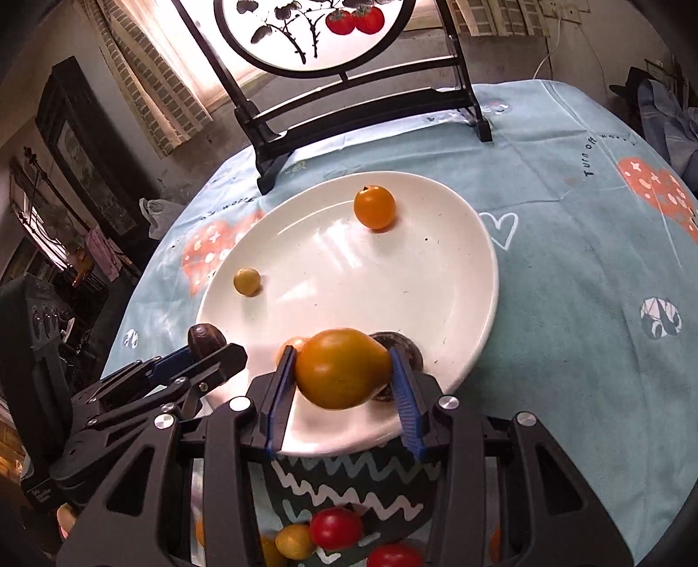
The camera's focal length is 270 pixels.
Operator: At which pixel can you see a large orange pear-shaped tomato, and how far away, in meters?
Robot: x=343, y=369, 0.101 meters
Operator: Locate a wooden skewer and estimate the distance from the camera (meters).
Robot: not in this picture
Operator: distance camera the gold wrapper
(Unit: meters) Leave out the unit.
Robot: not visible
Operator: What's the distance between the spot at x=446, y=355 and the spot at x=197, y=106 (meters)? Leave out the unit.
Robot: 1.189
